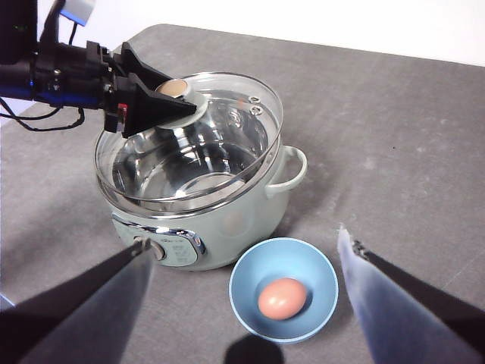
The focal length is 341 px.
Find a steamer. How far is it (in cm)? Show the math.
Pixel: (228, 220)
Opposite edges: (110, 212), (281, 136)
Size in pixels = sqrt((281 - 110)**2 + (212 - 136)**2) = 187 px
Actual size ~ 21.8 cm
Depth = focal length * actual size / size in pixels = 341 * 21.8 / 187 = 39.8 cm
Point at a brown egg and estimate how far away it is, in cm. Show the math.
Pixel: (282, 298)
Opposite edges: (257, 298), (306, 298)
Size in pixels = 306 - 257 = 49 px
Actual size ~ 5.5 cm
Depth = focal length * actual size / size in pixels = 341 * 5.5 / 49 = 38.3 cm
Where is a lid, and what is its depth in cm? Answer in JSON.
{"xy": [193, 136], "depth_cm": 51.8}
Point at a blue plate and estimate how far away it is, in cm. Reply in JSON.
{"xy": [250, 277], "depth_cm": 41.8}
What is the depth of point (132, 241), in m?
0.405
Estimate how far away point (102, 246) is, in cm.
51.5
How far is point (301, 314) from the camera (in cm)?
39.8
